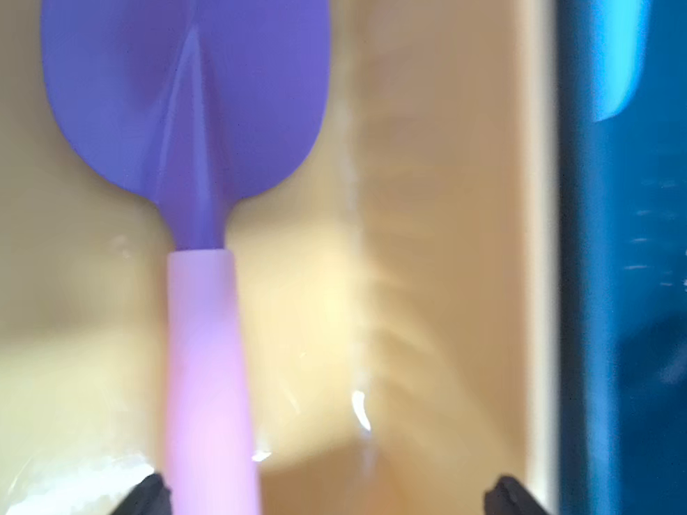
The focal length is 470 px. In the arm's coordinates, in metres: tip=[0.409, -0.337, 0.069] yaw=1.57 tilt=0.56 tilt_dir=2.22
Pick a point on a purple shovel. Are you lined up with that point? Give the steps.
Purple shovel: pixel (189, 55)
Where the gripper would land: (245, 359)
Error right in the image ≈ -0.015 m
Error up in the image ≈ 0.081 m
Image right, in the arm's axes = (cos(yaw), sin(yaw)) = (cos(1.57), sin(1.57)) = (0.001, 1.000)
Image up, in the arm's axes = (-sin(yaw), cos(yaw)) = (-1.000, 0.001)
Move = error right × image right + error up × image up = -0.015 × (0.001, 1.000) + 0.081 × (-1.000, 0.001) = (-0.081, -0.015) m
Target = tip + move = (0.409, -0.337) + (-0.081, -0.015) = (0.328, -0.352) m
Distance to move = √((-0.081)² + (-0.015)²) = 0.082 m
Lined up (within 0.02 m)? 0.082 ≥ 0.02, so no
